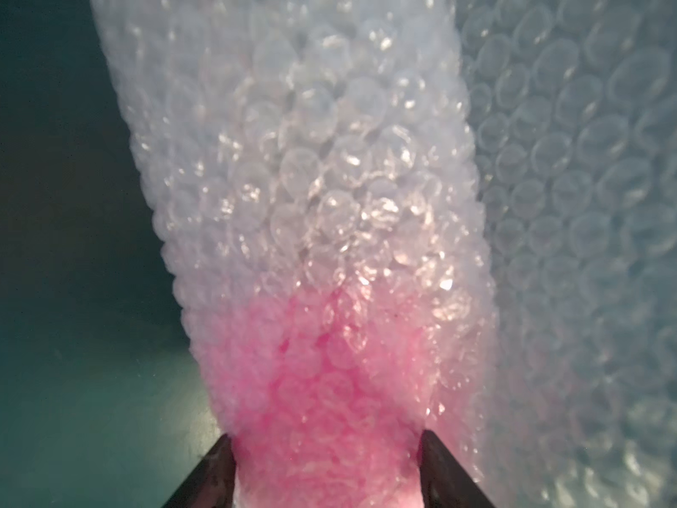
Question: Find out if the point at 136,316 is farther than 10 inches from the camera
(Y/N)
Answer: N

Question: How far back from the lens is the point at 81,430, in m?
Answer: 0.126 metres

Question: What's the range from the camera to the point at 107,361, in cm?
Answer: 12.7 centimetres

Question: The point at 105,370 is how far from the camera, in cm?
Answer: 12.7 centimetres

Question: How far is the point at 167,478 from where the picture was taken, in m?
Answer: 0.138 metres

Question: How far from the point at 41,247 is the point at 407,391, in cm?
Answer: 15.6 centimetres

